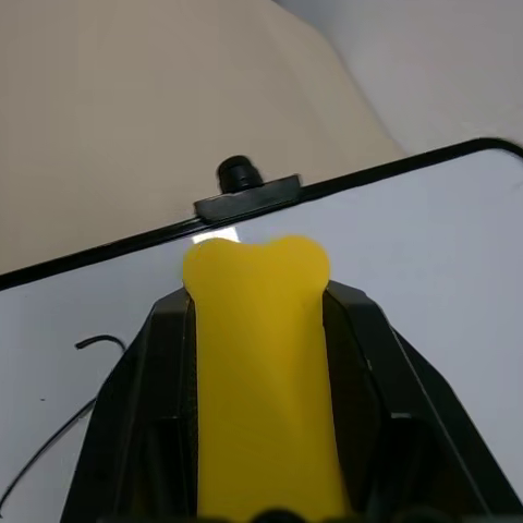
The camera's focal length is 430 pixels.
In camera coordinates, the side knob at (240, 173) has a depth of 5in.
